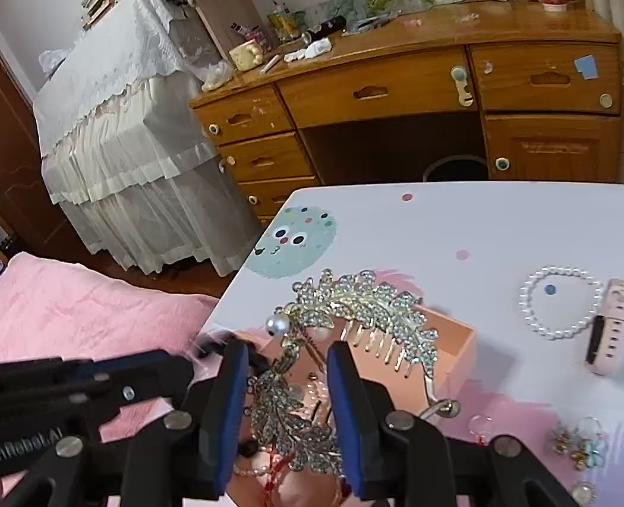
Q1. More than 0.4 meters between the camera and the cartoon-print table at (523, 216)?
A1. nope

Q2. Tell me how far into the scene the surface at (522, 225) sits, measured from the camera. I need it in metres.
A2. 0.307 meters

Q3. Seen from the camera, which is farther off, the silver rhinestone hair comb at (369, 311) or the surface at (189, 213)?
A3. the surface at (189, 213)

